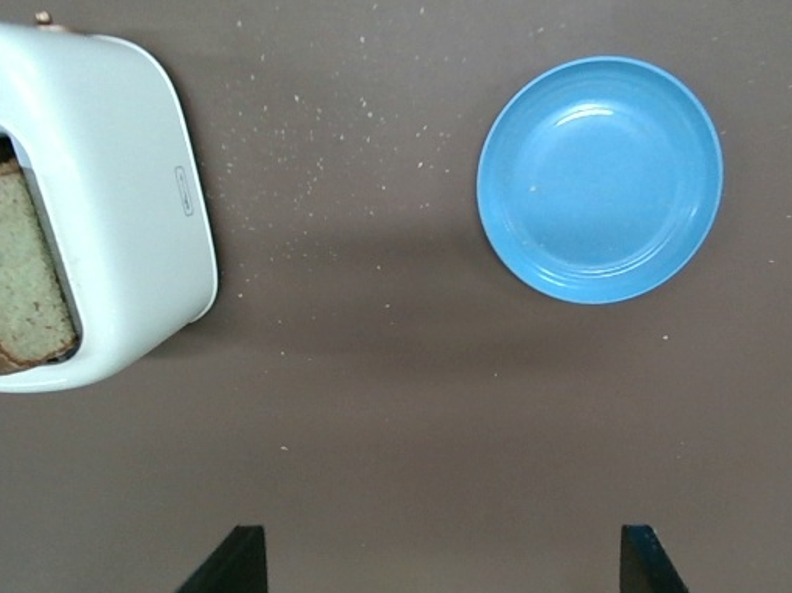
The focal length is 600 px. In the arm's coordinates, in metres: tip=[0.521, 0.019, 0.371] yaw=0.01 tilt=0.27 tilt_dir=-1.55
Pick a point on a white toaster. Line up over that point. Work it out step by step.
White toaster: at (86, 106)
Where the gripper would land: (469, 229)
Offset right in the picture: about -0.226 m
Offset up in the picture: about 0.110 m
Picture right, in the arm's axes = (cos(yaw), sin(yaw)) = (cos(0.01), sin(0.01)) = (1.000, 0.010)
Picture up, in the arm's axes = (-sin(yaw), cos(yaw)) = (-0.010, 1.000)
Move = offset right * picture right + offset up * picture up = -0.226 * (1.000, 0.010) + 0.110 * (-0.010, 1.000) = (-0.227, 0.108) m
Goal = tip + move = (0.521, 0.019) + (-0.227, 0.108) = (0.294, 0.127) m
Length of the move = sqrt((-0.227)^2 + 0.108^2) = 0.251 m
Lined up to begin with (within 0.02 m)? 0.251 >= 0.02, so no
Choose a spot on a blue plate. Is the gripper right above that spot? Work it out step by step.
Blue plate: at (600, 168)
Where the gripper would land: (469, 229)
Offset right in the picture: about 0.110 m
Offset up in the picture: about 0.051 m
Picture right, in the arm's axes = (cos(yaw), sin(yaw)) = (cos(0.01), sin(0.01)) = (1.000, 0.010)
Picture up, in the arm's axes = (-sin(yaw), cos(yaw)) = (-0.010, 1.000)
Move = offset right * picture right + offset up * picture up = 0.110 * (1.000, 0.010) + 0.051 * (-0.010, 1.000) = (0.109, 0.052) m
Goal = tip + move = (0.521, 0.019) + (0.109, 0.052) = (0.630, 0.071) m
Length of the move = sqrt(0.109^2 + 0.052^2) = 0.121 m
Lined up (within 0.02 m)? 0.121 >= 0.02, so no
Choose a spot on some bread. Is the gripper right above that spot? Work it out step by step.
Bread: at (28, 326)
Where the gripper would land: (469, 229)
Offset right in the picture: about -0.246 m
Offset up in the picture: about -0.006 m
Picture right, in the arm's axes = (cos(yaw), sin(yaw)) = (cos(0.01), sin(0.01)) = (1.000, 0.010)
Picture up, in the arm's axes = (-sin(yaw), cos(yaw)) = (-0.010, 1.000)
Move = offset right * picture right + offset up * picture up = -0.246 * (1.000, 0.010) + (-0.006) * (-0.010, 1.000) = (-0.246, -0.008) m
Goal = tip + move = (0.521, 0.019) + (-0.246, -0.008) = (0.275, 0.011) m
Length of the move = sqrt((-0.246)^2 + (-0.008)^2) = 0.246 m
Lined up (within 0.02 m)? 0.246 >= 0.02, so no
